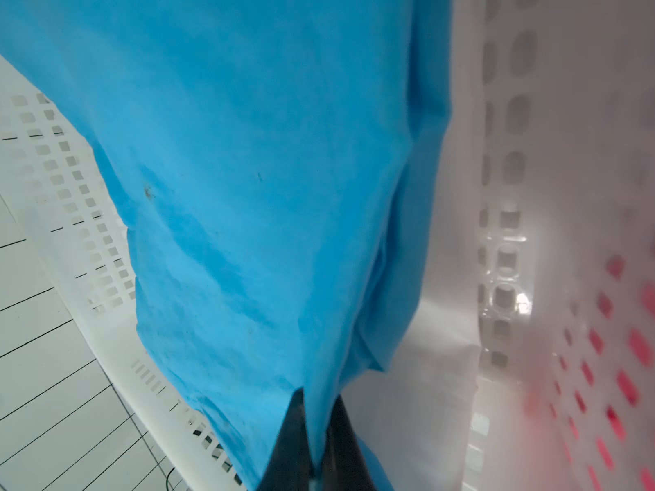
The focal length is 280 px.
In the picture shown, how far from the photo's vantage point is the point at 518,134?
0.306 ft

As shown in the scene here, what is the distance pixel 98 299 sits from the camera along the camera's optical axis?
0.866ft

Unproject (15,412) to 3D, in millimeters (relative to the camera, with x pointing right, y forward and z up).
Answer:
(-494, 417, -246)

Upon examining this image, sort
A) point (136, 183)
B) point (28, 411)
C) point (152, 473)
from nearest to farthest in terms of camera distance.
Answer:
point (136, 183) < point (28, 411) < point (152, 473)

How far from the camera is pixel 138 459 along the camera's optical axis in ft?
1.846

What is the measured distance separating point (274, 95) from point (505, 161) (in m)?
0.083

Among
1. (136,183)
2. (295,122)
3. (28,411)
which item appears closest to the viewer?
(295,122)

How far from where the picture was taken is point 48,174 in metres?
0.243

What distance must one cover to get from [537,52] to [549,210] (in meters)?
0.046

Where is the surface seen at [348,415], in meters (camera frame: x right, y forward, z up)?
(0.006, 0.078, -0.045)

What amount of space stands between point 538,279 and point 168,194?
144mm

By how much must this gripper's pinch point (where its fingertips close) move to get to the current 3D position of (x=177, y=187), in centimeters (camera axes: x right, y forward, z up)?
(-5.1, 0.1, 7.0)

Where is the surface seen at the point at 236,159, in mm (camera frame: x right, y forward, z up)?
(-26, 77, 23)

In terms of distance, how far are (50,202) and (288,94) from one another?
0.307 m

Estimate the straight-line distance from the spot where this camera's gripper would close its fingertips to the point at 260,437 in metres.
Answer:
0.070

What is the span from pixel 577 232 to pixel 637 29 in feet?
0.170

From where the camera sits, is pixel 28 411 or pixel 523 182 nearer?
pixel 523 182

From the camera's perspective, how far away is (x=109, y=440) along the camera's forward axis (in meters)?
0.521

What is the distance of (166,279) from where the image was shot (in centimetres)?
13.1

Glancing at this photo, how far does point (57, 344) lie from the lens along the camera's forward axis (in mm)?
455

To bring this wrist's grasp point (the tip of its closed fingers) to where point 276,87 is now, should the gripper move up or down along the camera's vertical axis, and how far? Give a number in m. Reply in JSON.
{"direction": "up", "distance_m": 0.085}

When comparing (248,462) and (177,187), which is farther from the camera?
(248,462)

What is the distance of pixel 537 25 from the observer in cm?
8.1

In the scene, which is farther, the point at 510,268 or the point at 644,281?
the point at 510,268

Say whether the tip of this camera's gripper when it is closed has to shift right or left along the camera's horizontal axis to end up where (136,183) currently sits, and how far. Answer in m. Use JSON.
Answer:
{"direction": "left", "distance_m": 0.076}

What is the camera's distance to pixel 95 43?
0.083 m

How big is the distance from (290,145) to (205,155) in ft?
0.103
